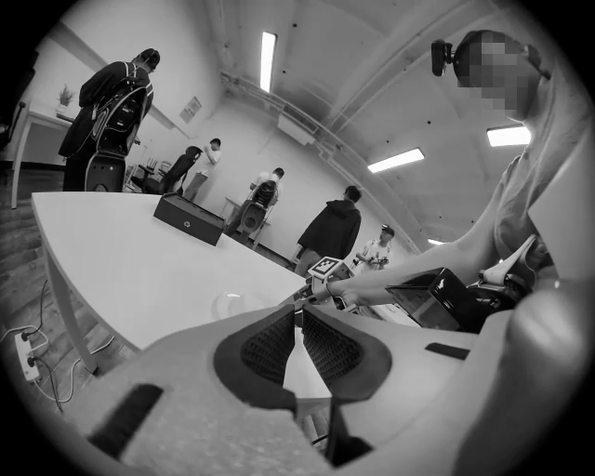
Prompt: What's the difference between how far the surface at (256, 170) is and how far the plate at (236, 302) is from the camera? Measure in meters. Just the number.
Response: 2.97

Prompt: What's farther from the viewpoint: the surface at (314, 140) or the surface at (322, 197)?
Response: surface at (322, 197)

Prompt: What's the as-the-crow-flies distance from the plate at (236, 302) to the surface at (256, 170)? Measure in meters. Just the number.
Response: 3.59

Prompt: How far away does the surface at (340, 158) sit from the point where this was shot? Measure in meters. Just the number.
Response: 3.39

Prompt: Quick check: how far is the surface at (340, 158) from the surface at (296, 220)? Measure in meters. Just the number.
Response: 2.06

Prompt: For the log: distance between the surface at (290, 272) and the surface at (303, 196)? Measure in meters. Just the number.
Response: 3.11

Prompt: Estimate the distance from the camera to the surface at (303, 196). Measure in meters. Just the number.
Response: 3.58

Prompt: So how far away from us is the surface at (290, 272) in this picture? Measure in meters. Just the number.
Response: 0.74

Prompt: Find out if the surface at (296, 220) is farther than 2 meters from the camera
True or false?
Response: True

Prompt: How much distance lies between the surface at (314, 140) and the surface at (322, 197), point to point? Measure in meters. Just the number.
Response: 1.46

